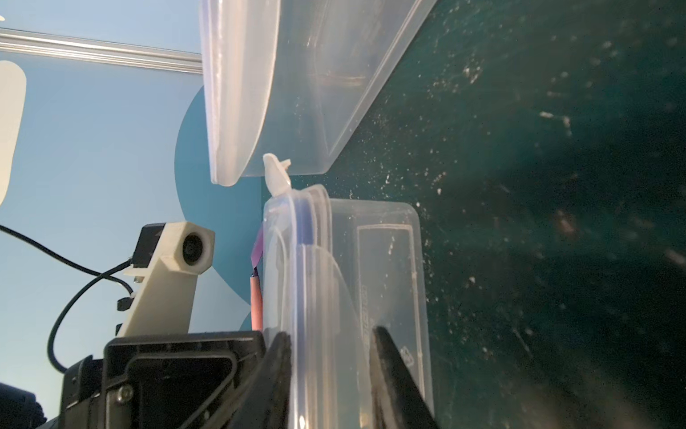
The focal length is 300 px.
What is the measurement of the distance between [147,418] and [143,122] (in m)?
0.691

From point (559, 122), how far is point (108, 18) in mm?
827

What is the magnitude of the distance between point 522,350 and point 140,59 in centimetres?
84.4

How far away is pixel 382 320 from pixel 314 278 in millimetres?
36

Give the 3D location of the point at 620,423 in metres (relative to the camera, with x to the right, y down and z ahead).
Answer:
(0.056, 0.039, 0.070)

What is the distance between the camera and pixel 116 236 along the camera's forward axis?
0.604 metres

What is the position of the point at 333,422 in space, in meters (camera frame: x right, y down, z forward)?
(-0.003, 0.056, 0.094)

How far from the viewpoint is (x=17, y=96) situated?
1.850 feet

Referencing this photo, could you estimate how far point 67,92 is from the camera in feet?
1.951

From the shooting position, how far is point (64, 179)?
581mm

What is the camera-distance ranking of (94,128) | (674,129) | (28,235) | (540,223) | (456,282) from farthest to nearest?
(94,128)
(28,235)
(456,282)
(540,223)
(674,129)

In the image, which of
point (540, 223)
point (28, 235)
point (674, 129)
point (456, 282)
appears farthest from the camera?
point (28, 235)

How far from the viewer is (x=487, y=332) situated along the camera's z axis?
9.9 cm

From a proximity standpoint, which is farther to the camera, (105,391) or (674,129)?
(105,391)

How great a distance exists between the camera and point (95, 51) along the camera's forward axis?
23.94 inches

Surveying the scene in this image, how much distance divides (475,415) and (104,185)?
0.757 meters

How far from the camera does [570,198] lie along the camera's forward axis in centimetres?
7.5

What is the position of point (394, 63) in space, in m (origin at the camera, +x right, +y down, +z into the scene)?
(0.025, -0.069, 0.142)

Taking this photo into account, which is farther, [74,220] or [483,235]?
[74,220]

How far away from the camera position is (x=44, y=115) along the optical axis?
577 mm

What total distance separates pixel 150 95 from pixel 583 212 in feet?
2.662

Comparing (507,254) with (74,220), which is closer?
(507,254)

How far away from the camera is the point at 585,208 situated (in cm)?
7.2
